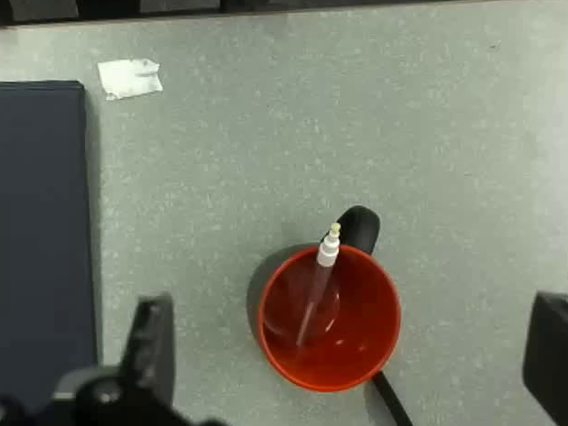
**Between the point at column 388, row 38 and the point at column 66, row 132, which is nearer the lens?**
The point at column 66, row 132

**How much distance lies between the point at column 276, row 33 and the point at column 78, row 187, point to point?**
17.6 cm

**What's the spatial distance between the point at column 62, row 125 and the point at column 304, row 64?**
17.6 cm

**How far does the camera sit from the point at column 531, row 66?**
52.5 cm

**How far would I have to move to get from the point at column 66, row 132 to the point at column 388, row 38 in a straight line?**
23.9 cm

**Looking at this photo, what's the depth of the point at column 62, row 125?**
41.8 cm

